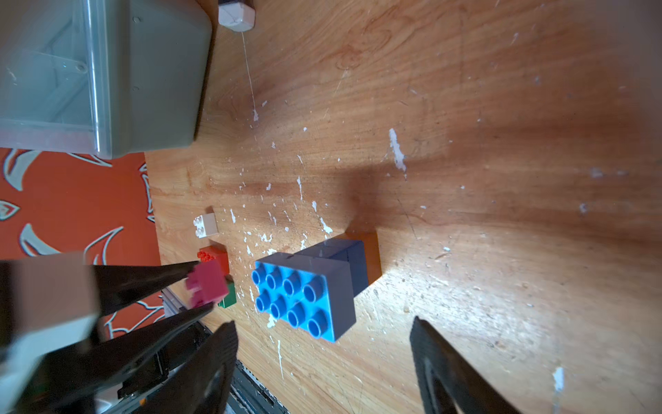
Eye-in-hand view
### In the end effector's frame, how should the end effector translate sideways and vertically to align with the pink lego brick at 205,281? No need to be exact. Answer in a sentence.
It's 100mm left and 54mm down.

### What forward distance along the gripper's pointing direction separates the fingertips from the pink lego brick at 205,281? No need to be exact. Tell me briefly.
Around 82mm forward.

